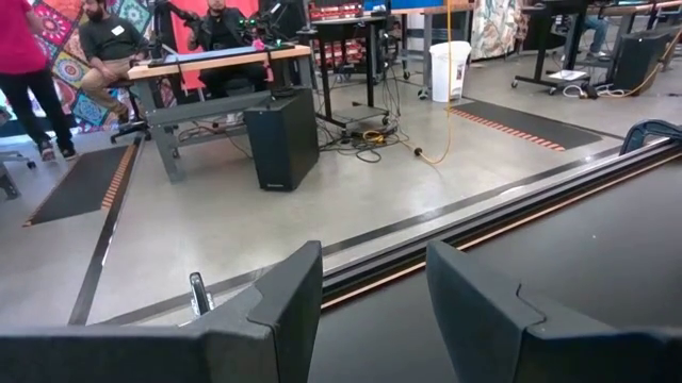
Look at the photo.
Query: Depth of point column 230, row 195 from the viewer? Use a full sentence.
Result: The range from the camera to point column 230, row 195 is 2.30m.
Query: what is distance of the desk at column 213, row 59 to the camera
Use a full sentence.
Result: Relative to the camera, the desk at column 213, row 59 sits at a depth of 2.24m.
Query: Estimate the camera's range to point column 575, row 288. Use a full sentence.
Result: From the viewpoint of this photo, point column 575, row 288 is 0.31m away.
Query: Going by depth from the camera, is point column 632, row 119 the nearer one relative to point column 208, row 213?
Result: no
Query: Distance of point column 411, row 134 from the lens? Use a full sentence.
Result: From the lens, point column 411, row 134 is about 3.03m away.
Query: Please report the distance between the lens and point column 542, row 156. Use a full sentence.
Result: Point column 542, row 156 lies at roughly 2.46m from the camera.
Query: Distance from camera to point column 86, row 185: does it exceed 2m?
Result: yes
